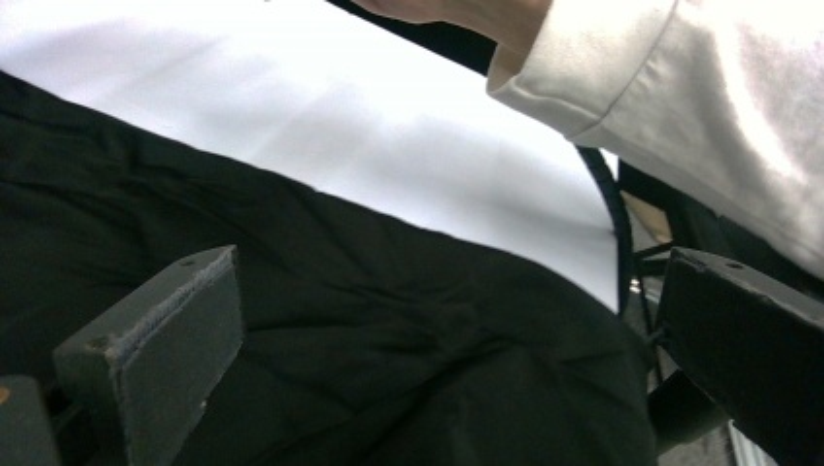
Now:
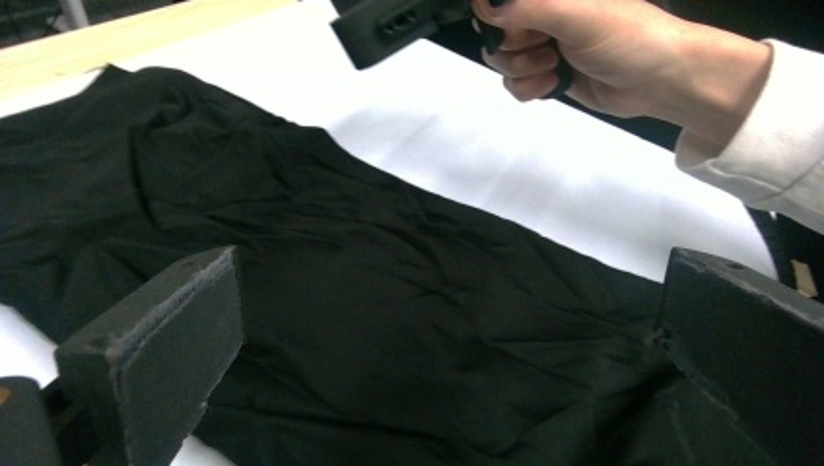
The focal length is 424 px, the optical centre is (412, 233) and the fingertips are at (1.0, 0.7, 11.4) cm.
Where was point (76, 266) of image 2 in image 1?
out of view
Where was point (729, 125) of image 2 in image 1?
[532, 27]
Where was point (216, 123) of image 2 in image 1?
out of view
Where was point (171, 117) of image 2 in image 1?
out of view
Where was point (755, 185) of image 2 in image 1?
[569, 111]
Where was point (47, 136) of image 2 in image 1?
out of view
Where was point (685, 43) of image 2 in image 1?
out of view
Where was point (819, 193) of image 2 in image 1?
[637, 118]
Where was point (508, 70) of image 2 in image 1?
out of view
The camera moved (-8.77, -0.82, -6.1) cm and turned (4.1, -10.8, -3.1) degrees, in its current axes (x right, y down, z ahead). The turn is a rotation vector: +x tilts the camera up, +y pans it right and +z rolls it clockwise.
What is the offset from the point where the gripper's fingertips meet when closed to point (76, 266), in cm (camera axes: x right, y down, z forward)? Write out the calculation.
In image 1: out of view, so can't triangulate
Depth by eye ≈ 19.0 cm
Right of the camera ≈ -15.3 cm
Down from the camera ≈ 1.5 cm
From the fingertips = (right, down, depth) − fingertips = (-15.3, 1.5, 19.0) − (1.0, 0.7, 11.4) = (-16.3, 0.8, 7.6) cm
Between the fingers? no
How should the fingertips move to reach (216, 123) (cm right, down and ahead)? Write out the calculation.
In image 1: out of view, so can't triangulate
Depth by eye ≈ 26.5 cm
Right of the camera = (x − centre x) × depth / focal length = (216 − 412) × 26.5 / 424 = -12.2 cm
Down from the camera = (y − centre y) × depth / focal length = (123 − 233) × 26.5 / 424 = -6.9 cm
From the fingertips = (right, down, depth) − fingertips = (-12.2, -6.9, 26.5) − (1.0, 0.7, 11.4) = (-13.2, -7.6, 15.1) cm
Between the fingers? no
